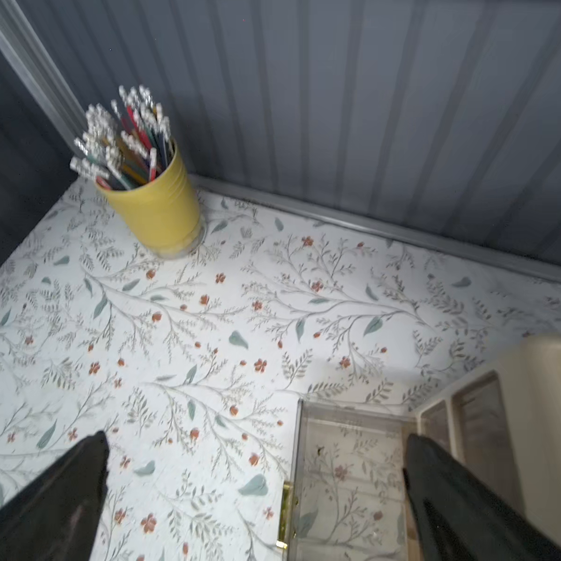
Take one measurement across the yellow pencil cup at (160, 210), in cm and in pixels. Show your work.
Real span ≈ 10.2 cm
Edges: (128, 226), (195, 193)
Span in pixels = √((195 - 128)² + (226 - 193)²) = 75 px
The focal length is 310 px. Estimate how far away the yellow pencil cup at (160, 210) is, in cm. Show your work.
Depth = focal length · real span / span in pixels = 310 · 10.2 / 75 = 42.2 cm
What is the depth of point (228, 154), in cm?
54.4
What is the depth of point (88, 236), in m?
0.560
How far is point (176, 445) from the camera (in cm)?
37.7
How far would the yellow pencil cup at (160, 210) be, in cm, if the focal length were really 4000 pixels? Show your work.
Depth = focal length · real span / span in pixels = 4000 · 10.2 / 75 = 544.0 cm
